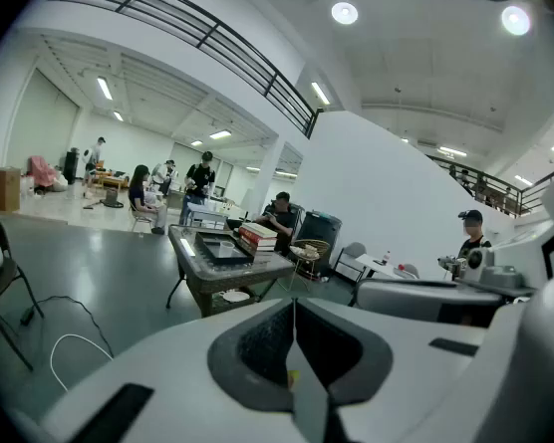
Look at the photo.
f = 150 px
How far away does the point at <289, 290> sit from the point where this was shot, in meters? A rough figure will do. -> 1.8
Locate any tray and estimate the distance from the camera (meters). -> <222, 248>, 0.7 m
